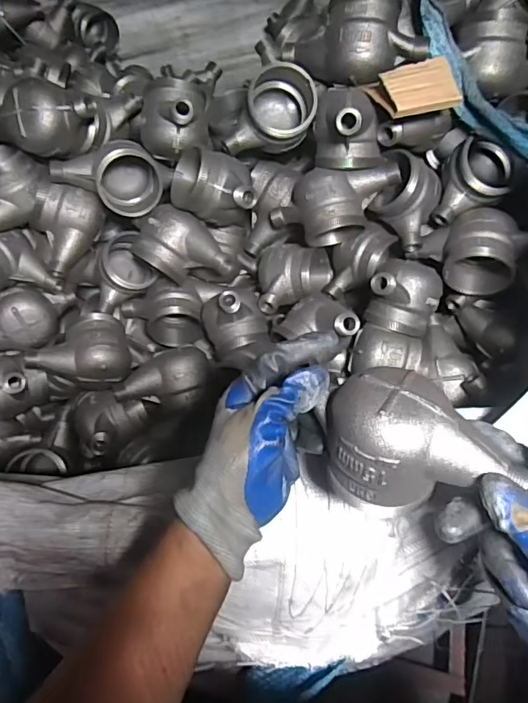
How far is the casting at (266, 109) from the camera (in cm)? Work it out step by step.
Edge pixels: (281, 61), (237, 155)
Physical span ≈ 12.5 cm
Span in the image = √((281 - 237)² + (155 - 61)²) = 104 px
Focal length ≈ 490 px
Depth = focal length · physical span / span in the image = 490 · 12.5 / 104 = 58.9 cm
